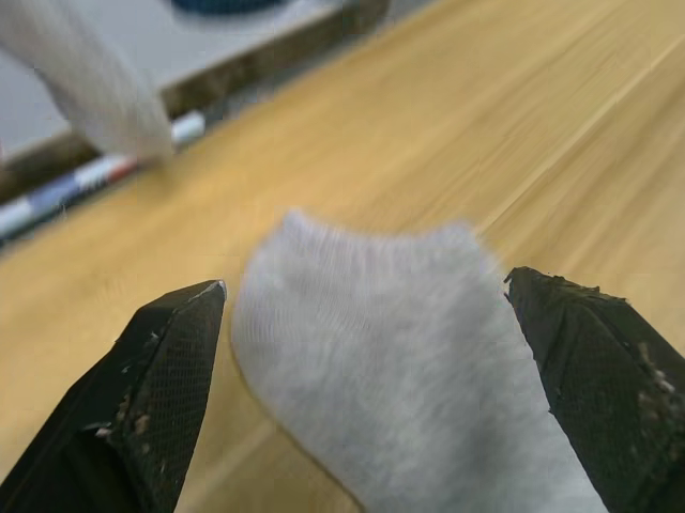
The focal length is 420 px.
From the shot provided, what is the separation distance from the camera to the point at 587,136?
7.22 inches

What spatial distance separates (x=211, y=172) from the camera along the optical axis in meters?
0.16

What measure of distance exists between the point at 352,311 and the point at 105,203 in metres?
0.10

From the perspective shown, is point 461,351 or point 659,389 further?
point 461,351

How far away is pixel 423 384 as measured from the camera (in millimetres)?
113

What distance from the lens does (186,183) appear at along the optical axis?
0.516 feet

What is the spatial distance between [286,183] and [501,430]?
109 mm

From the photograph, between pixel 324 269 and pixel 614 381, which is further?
pixel 324 269

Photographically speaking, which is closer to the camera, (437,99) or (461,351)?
(461,351)

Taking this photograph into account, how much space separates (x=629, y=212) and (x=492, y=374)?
10.0cm

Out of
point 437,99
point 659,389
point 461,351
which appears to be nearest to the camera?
point 659,389

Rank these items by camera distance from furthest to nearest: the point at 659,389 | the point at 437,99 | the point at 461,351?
the point at 437,99 → the point at 461,351 → the point at 659,389

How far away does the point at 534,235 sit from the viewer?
0.15 metres

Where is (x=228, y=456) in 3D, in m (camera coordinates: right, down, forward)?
(-0.030, 0.053, 0.110)

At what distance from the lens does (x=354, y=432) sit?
110mm

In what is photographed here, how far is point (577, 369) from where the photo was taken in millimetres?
76

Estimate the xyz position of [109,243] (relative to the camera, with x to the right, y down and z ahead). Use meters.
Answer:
(-0.081, -0.005, 0.144)

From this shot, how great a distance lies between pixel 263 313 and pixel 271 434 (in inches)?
1.35

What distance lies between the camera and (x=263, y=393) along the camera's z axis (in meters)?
0.12

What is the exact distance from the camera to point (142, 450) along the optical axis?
0.200ft

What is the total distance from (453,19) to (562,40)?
0.191 feet

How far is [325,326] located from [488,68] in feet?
0.51

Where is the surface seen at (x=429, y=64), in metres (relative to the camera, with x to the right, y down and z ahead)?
(0.042, -0.093, 0.202)
